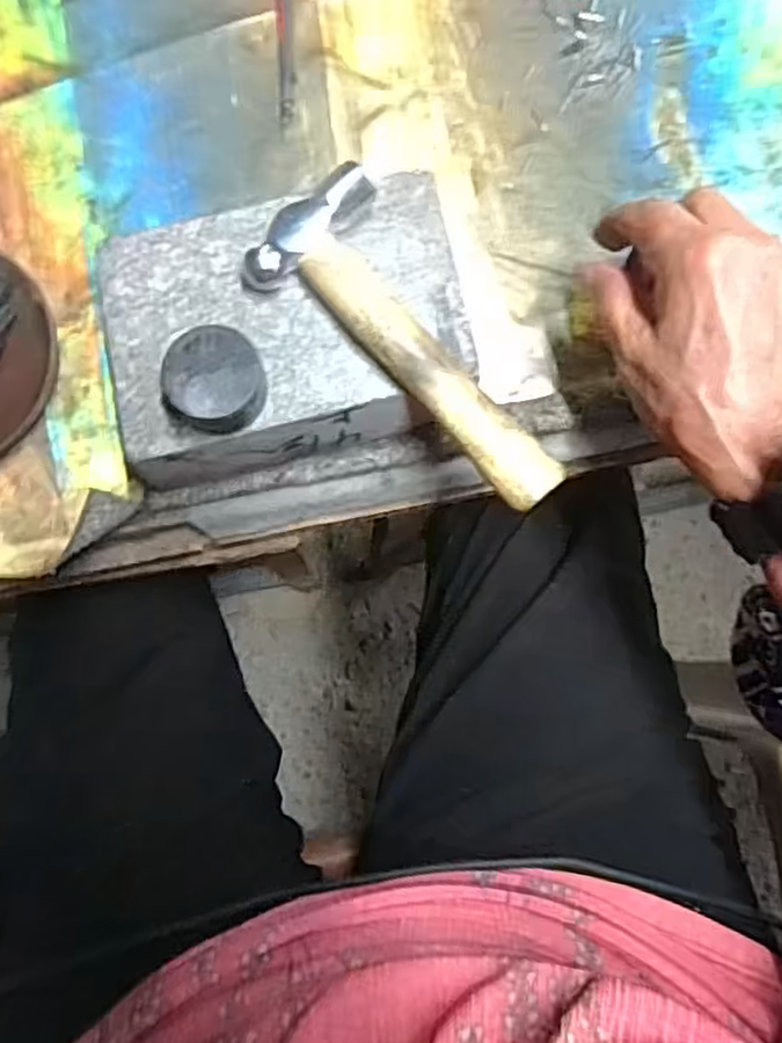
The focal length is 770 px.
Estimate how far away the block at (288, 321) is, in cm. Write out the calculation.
Endpoints: (113, 373), (460, 288)
Real size ≈ 15.9 cm
Size in pixels = √((460 - 113)² + (373 - 288)²) = 357 px
Distance = focal length × real size / size in pixels = 770 × 15.9 / 357 = 34.3 cm
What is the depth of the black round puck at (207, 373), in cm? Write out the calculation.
Endpoints: (213, 324), (213, 435)
Real size ≈ 4.3 cm
Size in pixels = 435 - 324 = 111 px
Distance = focal length × real size / size in pixels = 770 × 4.3 / 111 = 29.8 cm
